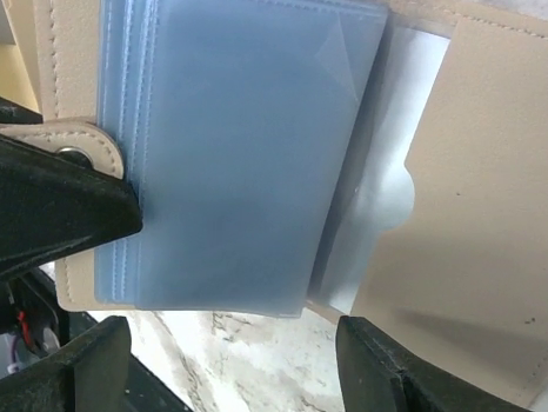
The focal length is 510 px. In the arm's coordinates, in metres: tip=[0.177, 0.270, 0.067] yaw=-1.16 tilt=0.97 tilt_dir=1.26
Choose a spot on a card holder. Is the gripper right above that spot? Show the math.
Card holder: pixel (238, 55)
Going straight down, the gripper lands at: (277, 309)
Offset right in the image: about 0.012 m, ignoring height (the point only appears left of the landing spot because of the viewpoint)
Offset up in the image: about 0.072 m
Image right, in the arm's axes = (cos(yaw), sin(yaw)) = (cos(-1.16), sin(-1.16)) = (0.399, -0.917)
Image up, in the arm's axes = (-sin(yaw), cos(yaw)) = (0.917, 0.399)
Move = offset right * image right + offset up * image up = 0.012 * (0.399, -0.917) + 0.072 * (0.917, 0.399) = (0.071, 0.018) m
New position = tip + move = (0.177, 0.270) + (0.071, 0.018) = (0.248, 0.288) m
Distance to move = sqrt(0.071^2 + 0.018^2) = 0.073 m
Lined up (within 0.02 m)? 0.073 >= 0.02, so no
